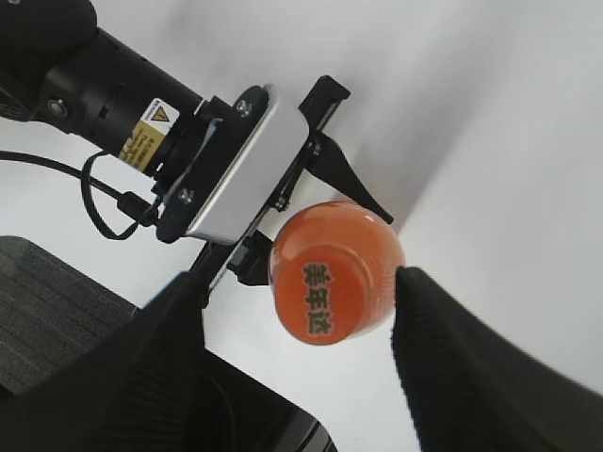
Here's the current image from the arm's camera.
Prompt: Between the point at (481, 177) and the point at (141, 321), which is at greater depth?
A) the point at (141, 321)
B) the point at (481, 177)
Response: B)

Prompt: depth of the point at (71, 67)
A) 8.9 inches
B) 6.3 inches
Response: A)

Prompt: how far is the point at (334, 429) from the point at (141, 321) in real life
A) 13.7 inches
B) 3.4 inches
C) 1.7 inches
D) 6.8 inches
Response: A)

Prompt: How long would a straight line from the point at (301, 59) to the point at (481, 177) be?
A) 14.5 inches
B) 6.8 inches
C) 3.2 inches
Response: B)

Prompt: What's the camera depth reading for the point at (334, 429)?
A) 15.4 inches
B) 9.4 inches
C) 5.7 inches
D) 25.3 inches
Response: A)

